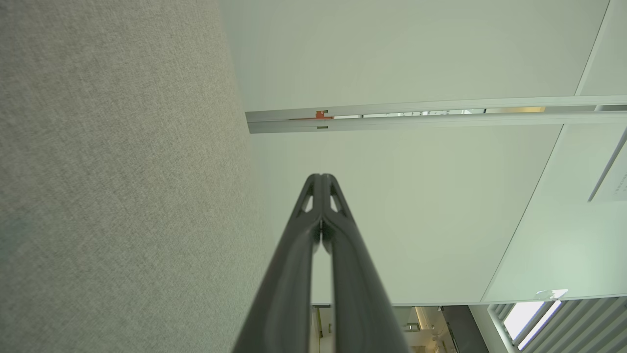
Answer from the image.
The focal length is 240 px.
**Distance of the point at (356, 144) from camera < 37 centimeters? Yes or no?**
No

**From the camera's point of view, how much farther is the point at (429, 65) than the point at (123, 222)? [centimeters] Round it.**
46 centimeters

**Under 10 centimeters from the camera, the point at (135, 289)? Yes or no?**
No

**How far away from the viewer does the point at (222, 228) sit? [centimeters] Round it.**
30 centimeters

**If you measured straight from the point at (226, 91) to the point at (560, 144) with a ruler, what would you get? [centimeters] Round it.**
96 centimeters

